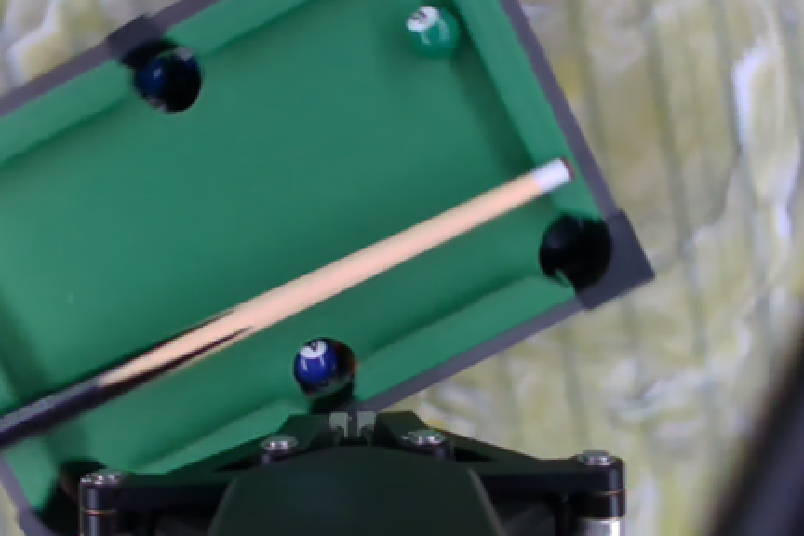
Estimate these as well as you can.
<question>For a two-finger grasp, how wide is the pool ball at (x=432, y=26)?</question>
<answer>2.5 cm</answer>
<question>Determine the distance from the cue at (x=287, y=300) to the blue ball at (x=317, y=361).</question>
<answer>5.4 cm</answer>
